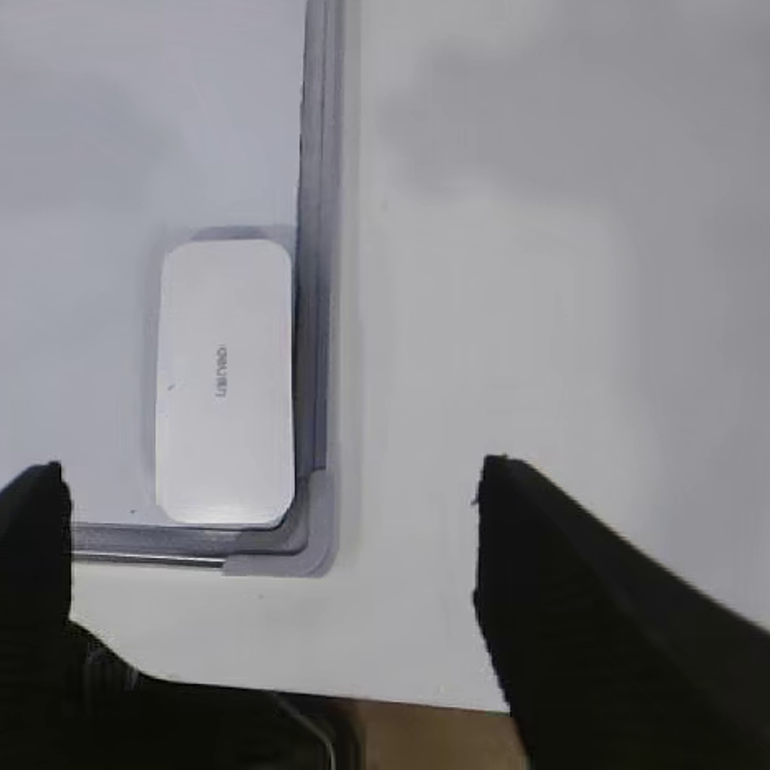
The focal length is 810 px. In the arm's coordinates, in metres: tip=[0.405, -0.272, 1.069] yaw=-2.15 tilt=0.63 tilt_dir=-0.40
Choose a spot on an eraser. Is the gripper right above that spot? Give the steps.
Eraser: pixel (227, 381)
Spot straight below the gripper: (330, 502)
Offset right in the picture ≈ -0.047 m
Offset up in the picture ≈ 0.057 m
Picture right, in the arm's axes = (cos(yaw), sin(yaw)) = (cos(-2.15), sin(-2.15)) = (-0.547, -0.837)
Picture up, in the arm's axes = (-sin(yaw), cos(yaw)) = (0.837, -0.547)
Move = offset right × picture right + offset up × picture up = -0.047 × (-0.547, -0.837) + 0.057 × (0.837, -0.547) = (0.073, 0.008) m
Target = tip + move = (0.405, -0.272) + (0.073, 0.008) = (0.478, -0.264) m
Distance to move = √(0.073² + 0.008²) = 0.073 m
Lined up (within 0.02 m)? 0.073 ≥ 0.02, so no
